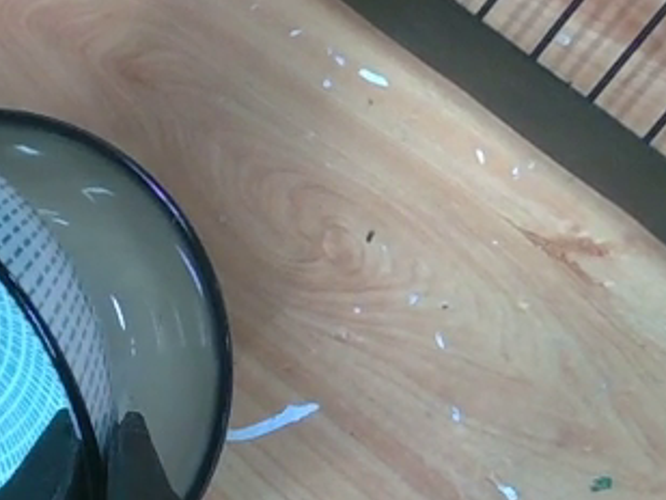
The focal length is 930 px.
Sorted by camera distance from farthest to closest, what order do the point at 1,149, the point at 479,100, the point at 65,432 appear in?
the point at 479,100 → the point at 1,149 → the point at 65,432

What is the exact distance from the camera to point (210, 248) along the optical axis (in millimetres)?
277

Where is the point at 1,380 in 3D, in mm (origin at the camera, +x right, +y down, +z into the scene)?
(-58, 23, 155)

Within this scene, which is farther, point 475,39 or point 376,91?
point 376,91

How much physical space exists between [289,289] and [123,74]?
83mm

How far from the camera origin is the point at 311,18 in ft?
0.933

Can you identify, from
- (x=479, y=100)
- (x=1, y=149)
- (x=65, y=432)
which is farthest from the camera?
(x=479, y=100)

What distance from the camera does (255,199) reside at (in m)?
0.279

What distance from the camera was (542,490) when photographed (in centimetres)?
27.6

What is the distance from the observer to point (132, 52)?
0.281 metres

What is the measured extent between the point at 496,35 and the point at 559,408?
0.114 meters

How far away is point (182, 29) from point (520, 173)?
0.108 m

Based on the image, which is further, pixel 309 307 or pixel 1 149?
pixel 309 307

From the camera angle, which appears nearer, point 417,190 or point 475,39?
point 475,39

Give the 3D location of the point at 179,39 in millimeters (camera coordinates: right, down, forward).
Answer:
(-47, -64, 282)

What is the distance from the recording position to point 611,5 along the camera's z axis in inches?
11.35

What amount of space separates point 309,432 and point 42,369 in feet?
0.442

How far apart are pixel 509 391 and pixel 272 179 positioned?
91mm

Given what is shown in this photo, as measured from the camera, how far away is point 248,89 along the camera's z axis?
0.282 m

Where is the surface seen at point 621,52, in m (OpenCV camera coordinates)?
(0.079, -0.055, 0.286)

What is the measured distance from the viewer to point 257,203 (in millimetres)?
279

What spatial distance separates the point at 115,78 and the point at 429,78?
93 mm

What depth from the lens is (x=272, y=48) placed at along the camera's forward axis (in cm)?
28.3
